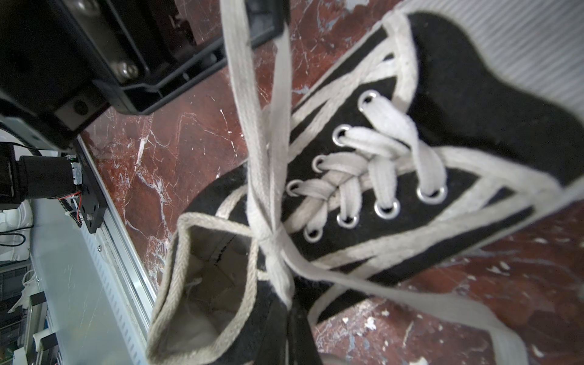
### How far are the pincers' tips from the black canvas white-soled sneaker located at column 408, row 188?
Looks like 2.8 in.

